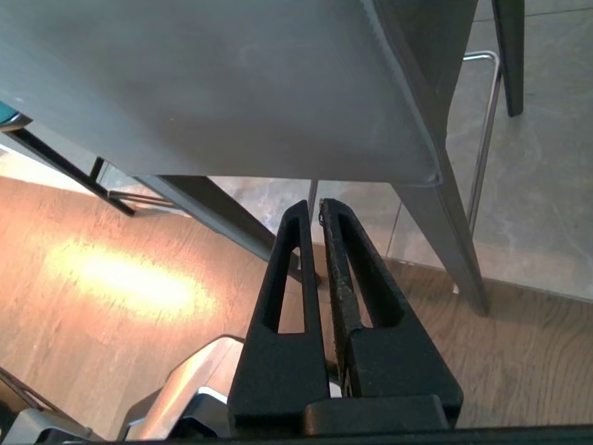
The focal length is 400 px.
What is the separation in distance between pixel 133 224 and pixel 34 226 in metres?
0.699

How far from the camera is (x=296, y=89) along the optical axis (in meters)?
0.222

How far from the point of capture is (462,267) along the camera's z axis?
48.4cm

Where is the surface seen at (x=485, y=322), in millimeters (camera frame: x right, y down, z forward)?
(337, 180, 720)

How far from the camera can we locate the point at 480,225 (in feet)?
2.582

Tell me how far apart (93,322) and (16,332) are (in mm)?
479

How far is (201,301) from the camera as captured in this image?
1.071 metres

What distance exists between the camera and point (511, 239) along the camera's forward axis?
0.751 meters

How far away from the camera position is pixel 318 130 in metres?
0.257

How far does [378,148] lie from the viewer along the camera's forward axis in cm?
26.2

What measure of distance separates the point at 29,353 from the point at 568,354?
1.612 m

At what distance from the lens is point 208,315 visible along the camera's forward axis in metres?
1.042

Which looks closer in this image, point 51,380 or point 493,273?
point 493,273

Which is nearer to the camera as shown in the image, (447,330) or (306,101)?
(306,101)

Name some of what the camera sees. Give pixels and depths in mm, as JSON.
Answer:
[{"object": "grey stool", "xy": [197, 86], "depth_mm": 242}]

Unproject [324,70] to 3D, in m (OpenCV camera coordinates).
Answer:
(0.014, -0.077, 0.202)

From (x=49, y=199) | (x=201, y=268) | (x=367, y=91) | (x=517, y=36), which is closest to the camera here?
(x=367, y=91)

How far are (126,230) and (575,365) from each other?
1257mm
